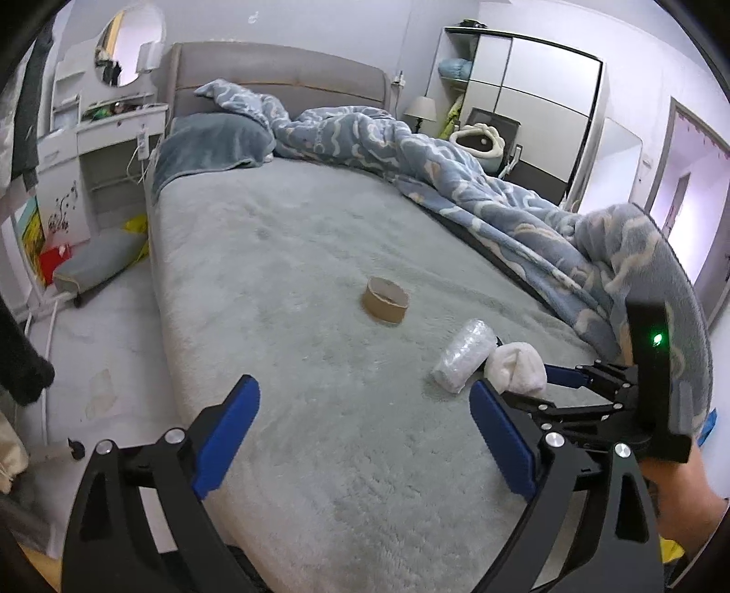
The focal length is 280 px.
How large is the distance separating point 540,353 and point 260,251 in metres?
0.39

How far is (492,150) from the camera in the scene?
1.56m

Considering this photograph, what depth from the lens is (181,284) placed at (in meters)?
0.30

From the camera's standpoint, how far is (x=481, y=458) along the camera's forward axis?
18.0 cm

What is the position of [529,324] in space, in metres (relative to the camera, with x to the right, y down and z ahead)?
(0.233, 0.031, 0.341)

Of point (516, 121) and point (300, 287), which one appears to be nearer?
point (300, 287)

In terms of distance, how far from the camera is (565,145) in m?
1.37

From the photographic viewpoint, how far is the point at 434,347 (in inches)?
10.79

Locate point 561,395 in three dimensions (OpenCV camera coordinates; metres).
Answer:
(0.221, 0.104, 0.242)

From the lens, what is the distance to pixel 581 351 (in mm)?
311

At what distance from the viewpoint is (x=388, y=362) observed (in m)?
0.25

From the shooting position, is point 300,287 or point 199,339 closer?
point 199,339

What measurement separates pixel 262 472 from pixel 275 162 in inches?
35.75

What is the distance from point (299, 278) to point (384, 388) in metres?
0.17

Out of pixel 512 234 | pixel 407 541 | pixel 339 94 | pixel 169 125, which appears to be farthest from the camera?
pixel 339 94

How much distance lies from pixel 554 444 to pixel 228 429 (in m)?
0.11

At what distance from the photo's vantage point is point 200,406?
198mm

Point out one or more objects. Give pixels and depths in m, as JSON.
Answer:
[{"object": "wad", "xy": [513, 365], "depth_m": 0.212}, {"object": "bubble wrap", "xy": [463, 358], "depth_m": 0.227}, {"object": "core", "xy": [385, 305], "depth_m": 0.288}]
